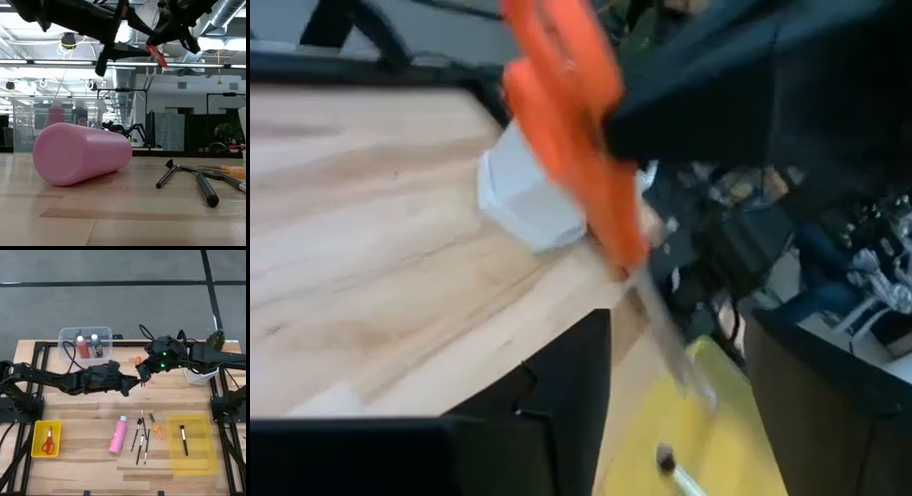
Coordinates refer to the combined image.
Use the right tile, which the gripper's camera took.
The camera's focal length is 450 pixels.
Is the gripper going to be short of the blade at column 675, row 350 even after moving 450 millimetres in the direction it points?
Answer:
no
